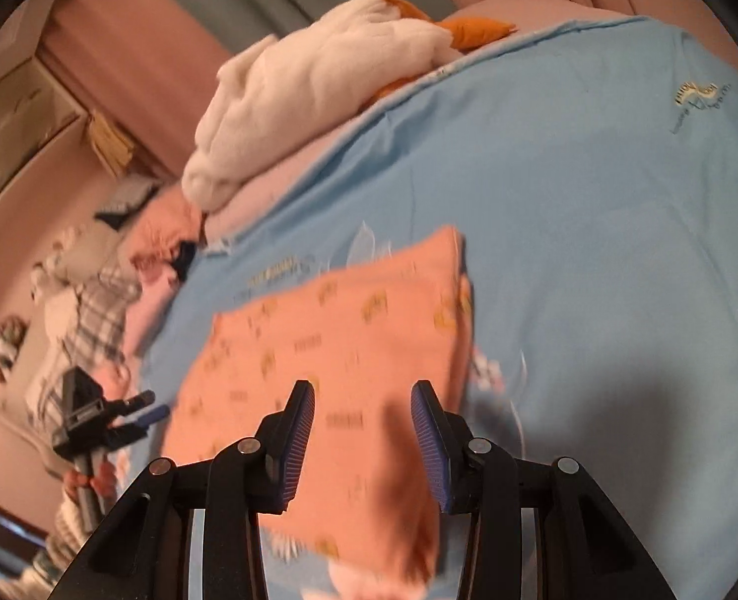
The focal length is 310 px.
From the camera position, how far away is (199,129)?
447mm

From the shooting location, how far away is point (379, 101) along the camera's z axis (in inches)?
13.20

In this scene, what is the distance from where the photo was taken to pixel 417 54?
0.338 metres

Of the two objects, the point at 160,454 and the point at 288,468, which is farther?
the point at 160,454

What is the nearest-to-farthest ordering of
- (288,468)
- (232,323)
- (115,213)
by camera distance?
(288,468) < (232,323) < (115,213)

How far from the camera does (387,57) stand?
338 mm

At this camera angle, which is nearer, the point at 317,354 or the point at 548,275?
the point at 548,275

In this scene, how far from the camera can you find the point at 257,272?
450 mm

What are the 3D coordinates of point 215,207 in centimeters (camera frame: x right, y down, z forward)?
(-34.8, -21.4, 61.4)

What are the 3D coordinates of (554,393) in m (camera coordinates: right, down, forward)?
(0.098, 0.048, 0.135)

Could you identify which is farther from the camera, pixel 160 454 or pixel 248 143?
pixel 248 143

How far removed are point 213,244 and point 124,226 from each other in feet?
3.252

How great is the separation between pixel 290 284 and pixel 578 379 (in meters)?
0.321

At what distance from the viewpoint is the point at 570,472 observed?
6.0 cm

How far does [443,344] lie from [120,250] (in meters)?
1.253

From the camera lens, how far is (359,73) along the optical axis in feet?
1.169

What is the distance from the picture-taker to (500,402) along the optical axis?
151 millimetres

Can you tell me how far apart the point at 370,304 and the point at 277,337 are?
0.120 metres

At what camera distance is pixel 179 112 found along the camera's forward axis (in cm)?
106.5

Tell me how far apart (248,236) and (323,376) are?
14.09 inches

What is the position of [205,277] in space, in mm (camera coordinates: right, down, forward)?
(-347, -50, 584)

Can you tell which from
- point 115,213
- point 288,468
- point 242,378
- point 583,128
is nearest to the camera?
point 288,468

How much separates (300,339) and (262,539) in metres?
0.184
